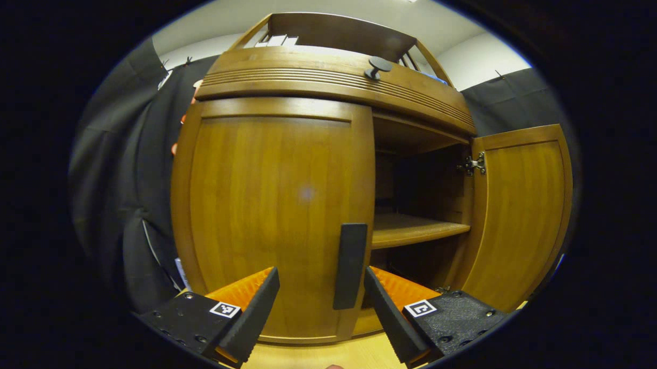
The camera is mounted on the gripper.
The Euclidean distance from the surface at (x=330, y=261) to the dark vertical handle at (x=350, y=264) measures 3.9 centimeters.
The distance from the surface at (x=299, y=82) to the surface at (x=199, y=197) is 22.8 centimeters.
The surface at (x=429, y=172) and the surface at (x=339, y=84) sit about 38.6 centimeters from each other.
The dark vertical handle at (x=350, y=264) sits 18.4 centimeters from the camera.
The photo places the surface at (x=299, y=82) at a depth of 20.4 centimeters.
